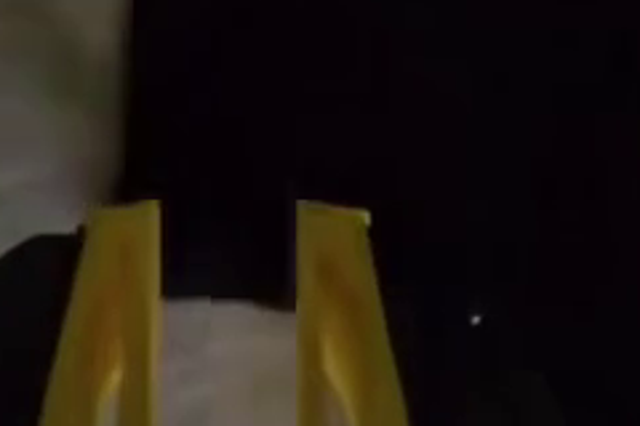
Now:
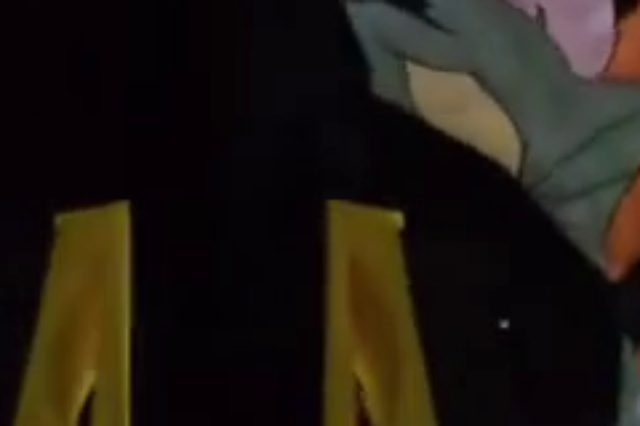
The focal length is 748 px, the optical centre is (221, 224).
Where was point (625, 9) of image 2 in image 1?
out of view
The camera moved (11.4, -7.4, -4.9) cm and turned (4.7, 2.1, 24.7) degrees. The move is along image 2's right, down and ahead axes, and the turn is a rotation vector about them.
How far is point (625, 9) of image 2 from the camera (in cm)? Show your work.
Match in image 1: out of view, so can't triangulate
Depth by eye ≈ 30.9 cm
